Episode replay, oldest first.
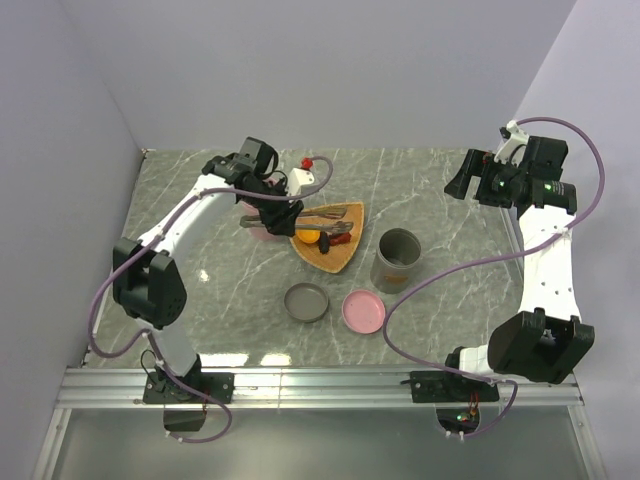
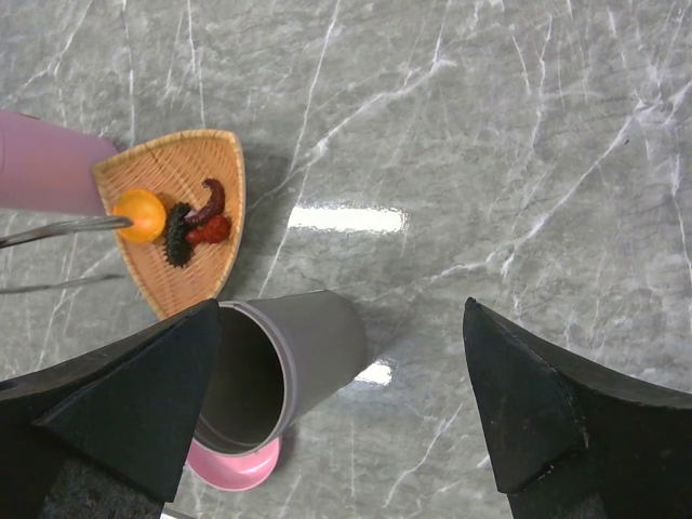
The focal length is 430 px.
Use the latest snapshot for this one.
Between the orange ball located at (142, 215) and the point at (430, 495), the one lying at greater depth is the orange ball located at (142, 215).
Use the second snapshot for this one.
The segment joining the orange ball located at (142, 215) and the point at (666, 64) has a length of 52.0 centimeters.
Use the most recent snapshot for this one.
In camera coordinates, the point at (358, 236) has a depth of 42.5 centimeters.
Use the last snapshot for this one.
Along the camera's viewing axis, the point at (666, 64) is 33.4 centimeters out.
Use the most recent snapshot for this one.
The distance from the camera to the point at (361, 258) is 42.3 centimeters.
